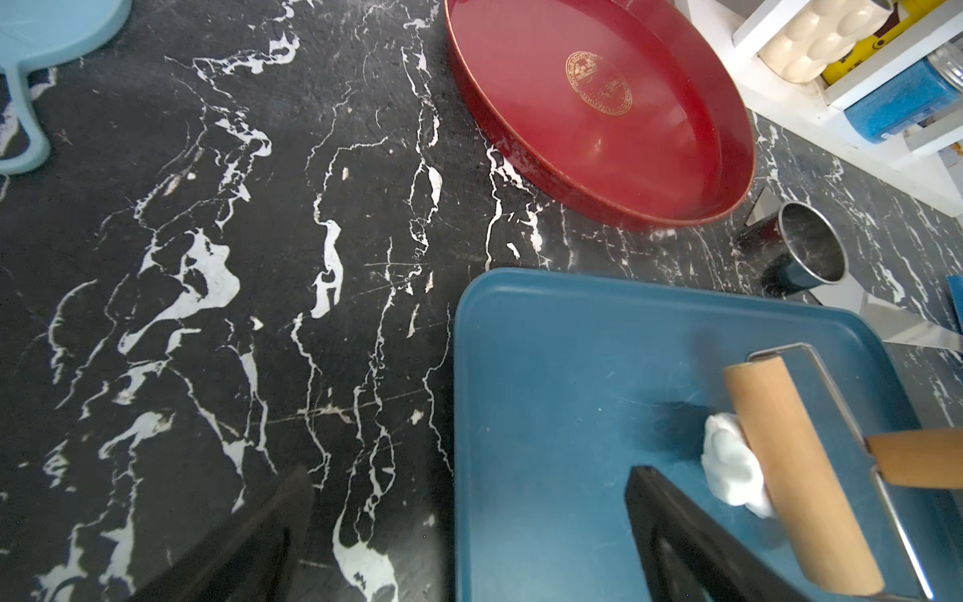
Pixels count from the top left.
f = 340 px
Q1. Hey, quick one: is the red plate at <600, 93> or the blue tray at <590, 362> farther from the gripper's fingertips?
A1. red plate

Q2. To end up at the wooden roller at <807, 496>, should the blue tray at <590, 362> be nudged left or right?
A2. right

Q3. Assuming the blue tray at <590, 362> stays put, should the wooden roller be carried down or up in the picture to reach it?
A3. up

